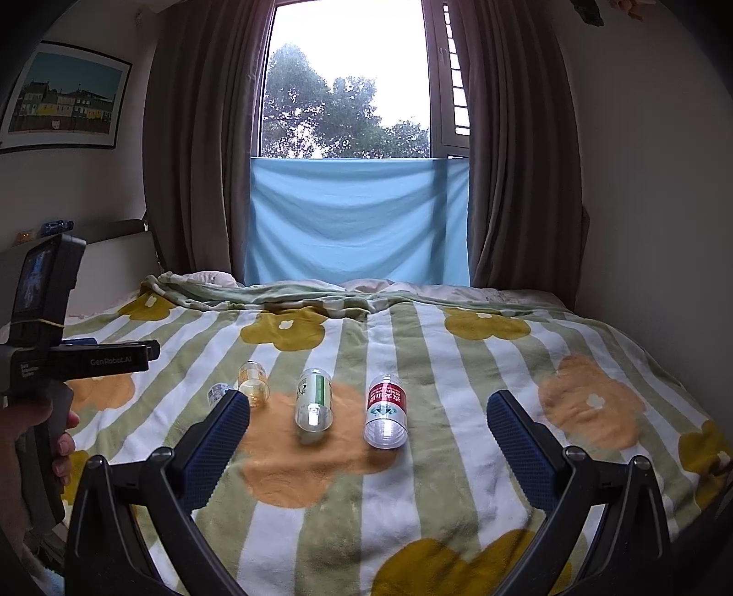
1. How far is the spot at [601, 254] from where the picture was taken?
Somewhere near 88.7 centimeters.
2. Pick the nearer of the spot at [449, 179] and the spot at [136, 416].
That would be the spot at [136, 416].
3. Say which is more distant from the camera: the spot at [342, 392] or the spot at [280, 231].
The farther one is the spot at [280, 231].
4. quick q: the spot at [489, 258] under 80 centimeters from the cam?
no
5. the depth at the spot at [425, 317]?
That's 73.7 centimeters.
